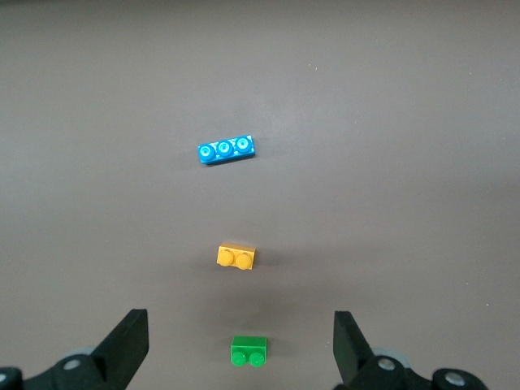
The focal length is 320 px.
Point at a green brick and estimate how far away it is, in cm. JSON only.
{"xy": [249, 350], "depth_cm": 55.3}
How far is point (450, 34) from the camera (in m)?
0.552
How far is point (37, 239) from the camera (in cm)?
59.6
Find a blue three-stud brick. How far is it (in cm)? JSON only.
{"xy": [227, 149], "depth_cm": 53.4}
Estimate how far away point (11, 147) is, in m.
0.586
